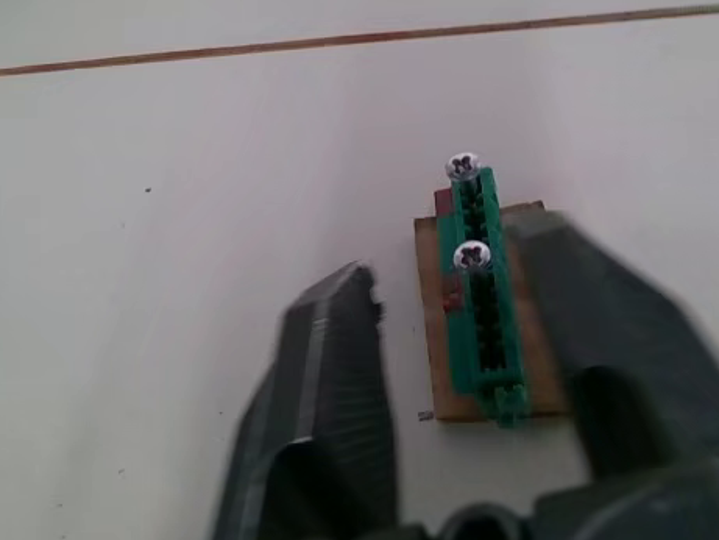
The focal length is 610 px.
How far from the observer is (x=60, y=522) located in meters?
0.105

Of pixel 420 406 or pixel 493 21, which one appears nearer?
pixel 420 406

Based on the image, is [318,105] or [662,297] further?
[318,105]

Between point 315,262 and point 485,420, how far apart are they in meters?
0.043

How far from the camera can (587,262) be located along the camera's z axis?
0.273 ft

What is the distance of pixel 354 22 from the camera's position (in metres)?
0.153

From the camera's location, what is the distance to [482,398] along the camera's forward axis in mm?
96

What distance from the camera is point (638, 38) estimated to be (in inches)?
5.15

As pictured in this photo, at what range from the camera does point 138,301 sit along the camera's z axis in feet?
0.406

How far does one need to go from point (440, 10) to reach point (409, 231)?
6.6cm

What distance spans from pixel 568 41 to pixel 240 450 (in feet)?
0.377

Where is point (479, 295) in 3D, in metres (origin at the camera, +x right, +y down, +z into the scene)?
(0.018, 0.004, 0.092)

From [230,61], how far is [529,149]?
82 millimetres

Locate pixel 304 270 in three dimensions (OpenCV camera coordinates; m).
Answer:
(-0.010, 0.000, 0.119)

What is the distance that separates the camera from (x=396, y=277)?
0.114m

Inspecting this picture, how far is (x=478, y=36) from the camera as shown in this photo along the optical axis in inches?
5.64

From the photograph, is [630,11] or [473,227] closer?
[473,227]
